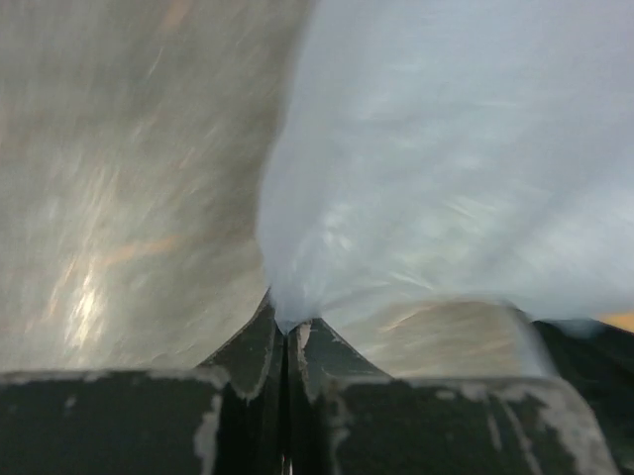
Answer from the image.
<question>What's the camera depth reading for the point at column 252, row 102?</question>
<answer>roughly 0.334 m</answer>
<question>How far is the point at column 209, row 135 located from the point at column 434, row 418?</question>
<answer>roughly 0.322 m</answer>
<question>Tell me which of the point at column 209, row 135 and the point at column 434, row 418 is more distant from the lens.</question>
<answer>the point at column 209, row 135</answer>
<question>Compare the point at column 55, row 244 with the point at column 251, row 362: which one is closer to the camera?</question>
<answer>the point at column 251, row 362</answer>
